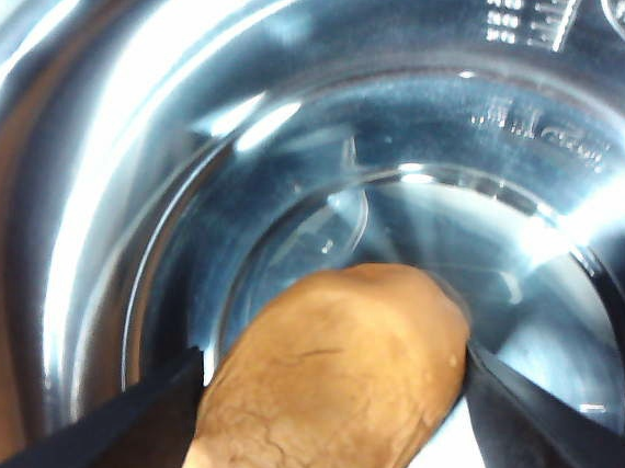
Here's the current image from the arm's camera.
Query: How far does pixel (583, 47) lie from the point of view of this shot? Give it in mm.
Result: 105
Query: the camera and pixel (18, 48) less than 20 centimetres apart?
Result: Yes.
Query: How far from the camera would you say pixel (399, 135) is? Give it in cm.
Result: 15.2
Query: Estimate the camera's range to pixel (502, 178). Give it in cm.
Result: 14.7
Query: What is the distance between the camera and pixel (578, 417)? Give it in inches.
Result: 3.4
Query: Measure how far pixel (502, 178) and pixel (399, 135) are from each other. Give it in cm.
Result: 3.3
